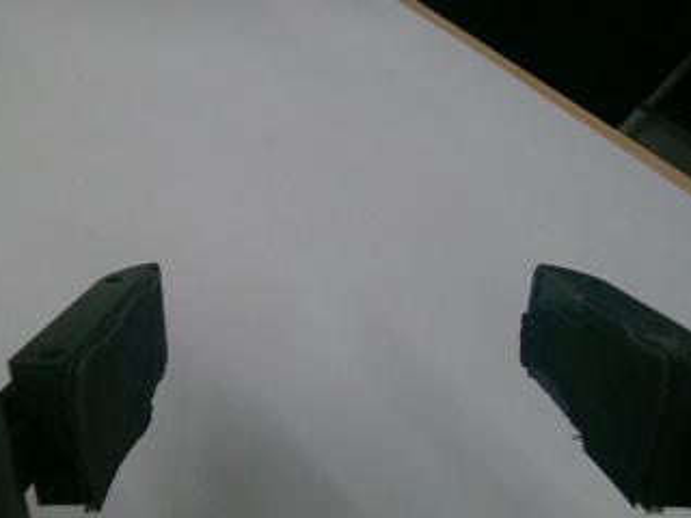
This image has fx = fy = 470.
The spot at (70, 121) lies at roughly 18 cm from the camera.
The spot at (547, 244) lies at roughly 24 cm from the camera.
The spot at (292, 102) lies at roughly 25 cm from the camera.
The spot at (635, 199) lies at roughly 32 cm from the camera.
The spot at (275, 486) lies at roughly 12 cm from the camera.
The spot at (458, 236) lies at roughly 22 cm from the camera.
